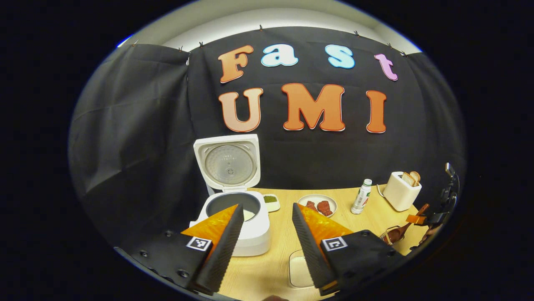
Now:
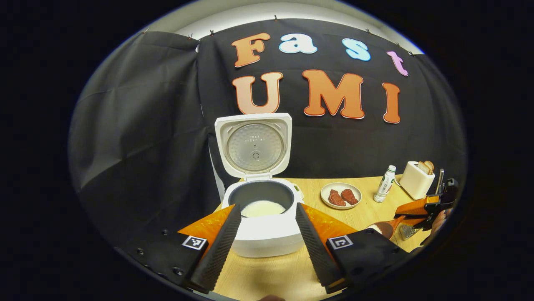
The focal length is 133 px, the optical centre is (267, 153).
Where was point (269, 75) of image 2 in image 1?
[251, 91]
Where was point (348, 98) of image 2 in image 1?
[327, 110]
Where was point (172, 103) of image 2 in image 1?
[164, 118]
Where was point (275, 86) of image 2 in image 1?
[256, 102]
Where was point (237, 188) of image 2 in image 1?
[215, 199]
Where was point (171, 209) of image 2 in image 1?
[165, 214]
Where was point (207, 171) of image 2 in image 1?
[198, 180]
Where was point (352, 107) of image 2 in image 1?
[332, 120]
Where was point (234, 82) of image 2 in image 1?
[220, 98]
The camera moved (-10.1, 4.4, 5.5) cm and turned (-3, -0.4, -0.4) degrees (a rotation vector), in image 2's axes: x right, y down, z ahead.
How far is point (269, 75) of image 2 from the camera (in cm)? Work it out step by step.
Same point in image 1: (251, 91)
Lens distortion: too large to triangulate
Estimated depth ≈ 65.5 cm
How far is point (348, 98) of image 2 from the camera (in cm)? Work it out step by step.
Same point in image 1: (327, 110)
Lens distortion: too large to triangulate
Estimated depth ≈ 55.6 cm
